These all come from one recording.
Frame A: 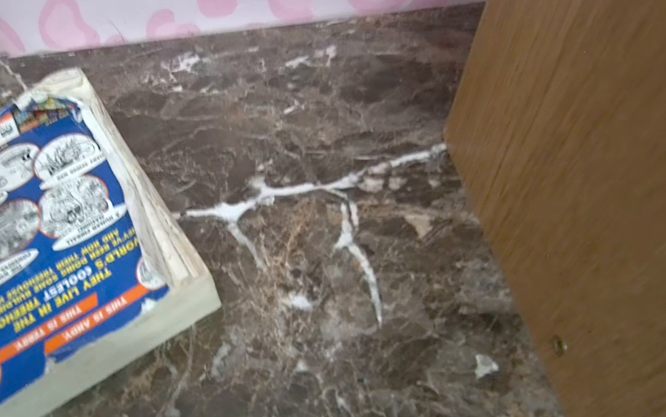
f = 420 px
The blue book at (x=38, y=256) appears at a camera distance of 0.18 m.
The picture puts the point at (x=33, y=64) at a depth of 0.33 m.
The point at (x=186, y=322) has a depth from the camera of 0.19 m.
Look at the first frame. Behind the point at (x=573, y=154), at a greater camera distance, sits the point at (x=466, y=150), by 0.08 m.
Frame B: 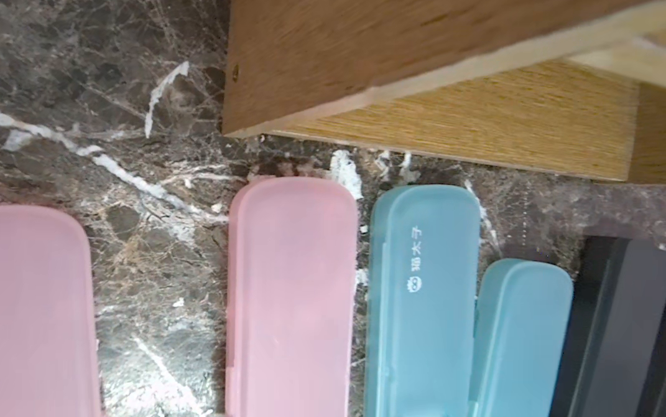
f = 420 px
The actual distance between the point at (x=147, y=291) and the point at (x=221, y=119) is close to 0.10 m.
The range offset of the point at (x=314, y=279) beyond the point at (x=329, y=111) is 0.09 m.
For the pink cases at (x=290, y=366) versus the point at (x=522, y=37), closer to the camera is the point at (x=522, y=37).
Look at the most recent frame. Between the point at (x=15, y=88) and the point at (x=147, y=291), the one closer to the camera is the point at (x=15, y=88).
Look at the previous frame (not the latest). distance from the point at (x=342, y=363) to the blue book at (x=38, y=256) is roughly 0.16 m
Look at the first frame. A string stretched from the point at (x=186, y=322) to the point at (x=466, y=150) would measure 0.17 m.
